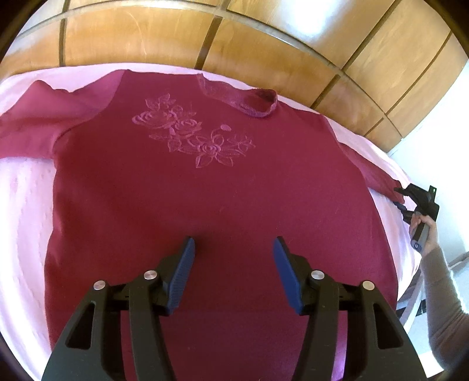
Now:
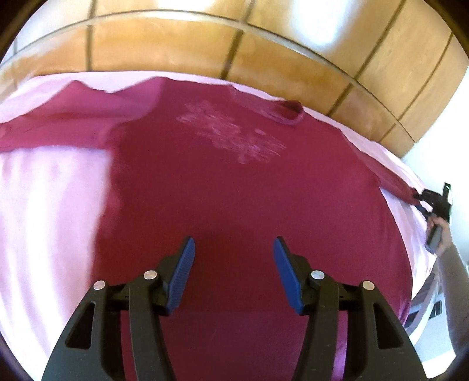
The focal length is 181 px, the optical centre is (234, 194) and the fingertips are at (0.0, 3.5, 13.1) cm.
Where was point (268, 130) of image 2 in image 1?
[237, 125]
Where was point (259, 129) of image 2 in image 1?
[225, 125]
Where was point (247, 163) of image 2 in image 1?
[204, 165]
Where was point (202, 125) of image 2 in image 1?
[157, 125]
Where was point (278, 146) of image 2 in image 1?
[245, 145]
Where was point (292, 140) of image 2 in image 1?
[265, 135]
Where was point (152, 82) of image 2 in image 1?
[112, 76]
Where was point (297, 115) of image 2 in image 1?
[270, 105]
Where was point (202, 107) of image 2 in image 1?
[163, 102]
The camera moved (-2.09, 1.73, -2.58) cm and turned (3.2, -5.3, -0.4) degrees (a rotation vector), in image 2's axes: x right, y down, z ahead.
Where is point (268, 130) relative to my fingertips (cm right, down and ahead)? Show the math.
Same point in image 1: (237, 125)
Lens distortion: too large to triangulate
Estimated depth ≈ 22.9 cm
Right of the camera ≈ 4.5 cm
Down from the camera ≈ -8.5 cm
Offset = (right, down, depth) − fingertips = (4.5, -8.5, 22.9) − (0.0, 3.5, 13.1) = (4.5, -12.0, 9.8) cm
Is that point where the fingertips would close? no
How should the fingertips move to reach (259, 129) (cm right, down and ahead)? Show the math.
Same point in image 1: (225, 125)
Lens distortion: too large to triangulate
Estimated depth ≈ 22.3 cm
Right of the camera ≈ 3.2 cm
Down from the camera ≈ -8.4 cm
Offset = (right, down, depth) − fingertips = (3.2, -8.4, 22.3) − (0.0, 3.5, 13.1) = (3.2, -11.9, 9.2) cm
Is that point where the fingertips would close? no
